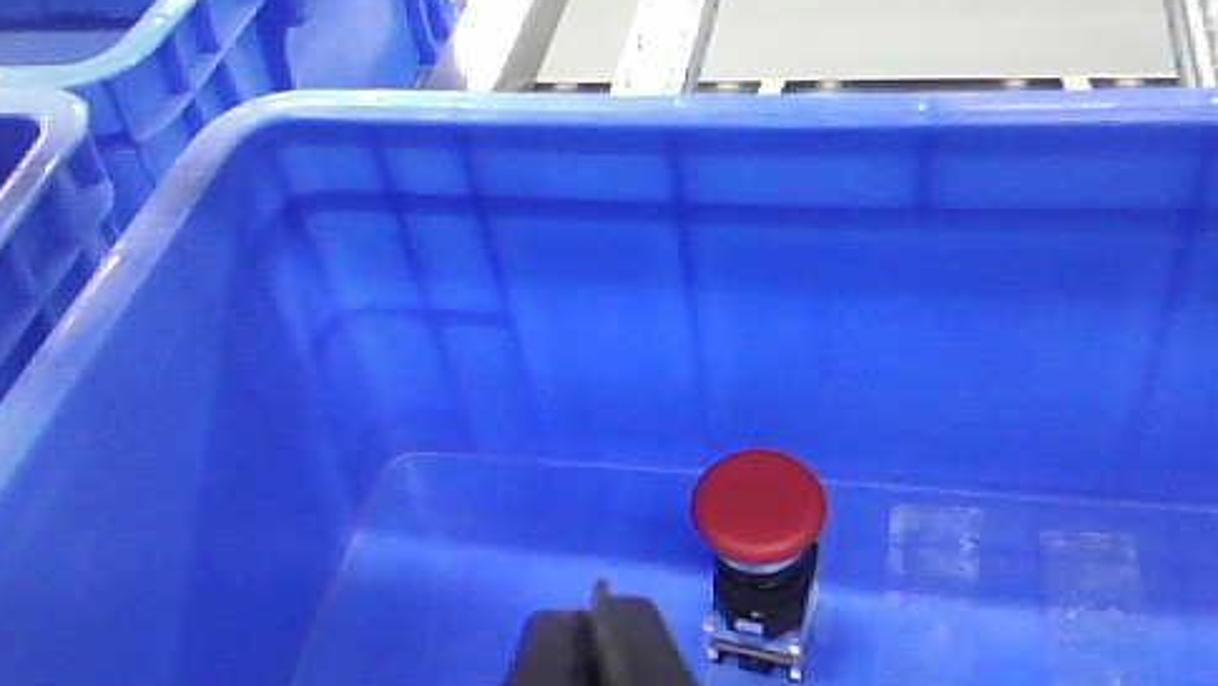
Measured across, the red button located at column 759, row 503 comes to 38 millimeters.
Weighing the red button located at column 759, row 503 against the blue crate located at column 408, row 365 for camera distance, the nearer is the red button.
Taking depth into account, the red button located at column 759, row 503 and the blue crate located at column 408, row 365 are 149 millimeters apart.
